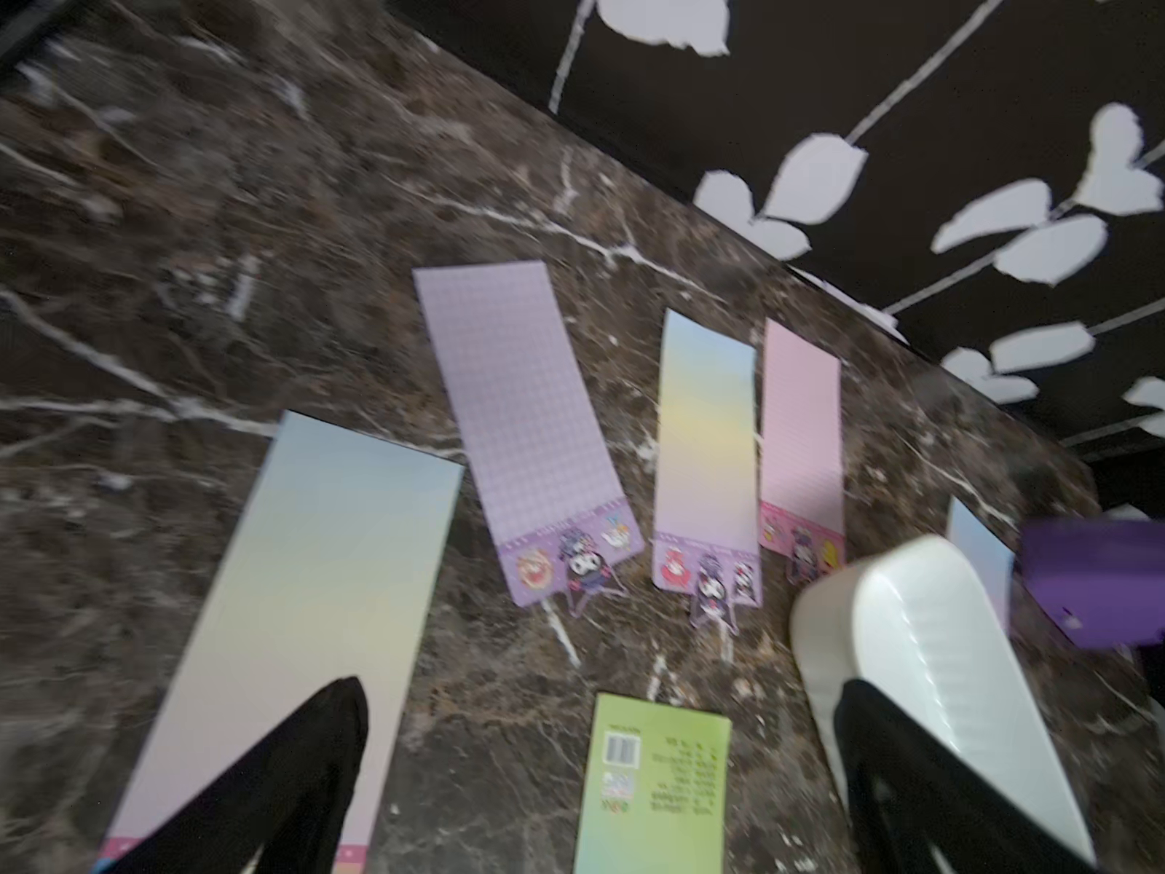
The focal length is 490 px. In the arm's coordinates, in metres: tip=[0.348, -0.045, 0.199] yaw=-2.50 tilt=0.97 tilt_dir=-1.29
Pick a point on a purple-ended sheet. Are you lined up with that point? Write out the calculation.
Purple-ended sheet: pixel (563, 526)
Spot straight below the gripper: (419, 671)
Gap right in the image: about 0.077 m
Gap up in the image: about 0.076 m
Image right, in the arm's axes = (cos(yaw), sin(yaw)) = (cos(-2.50), sin(-2.50)) = (-0.801, -0.598)
Image up, in the arm's axes = (-sin(yaw), cos(yaw)) = (0.598, -0.801)
Move = gap right * image right + gap up * image up = 0.077 * (-0.801, -0.598) + 0.076 * (0.598, -0.801) = (-0.016, -0.107) m
New position = tip + move = (0.348, -0.045) + (-0.016, -0.107) = (0.332, -0.152) m
Distance to move = sqrt((-0.016)^2 + (-0.107)^2) = 0.108 m
Lined up (within 0.02 m)? 0.108 >= 0.02, so no
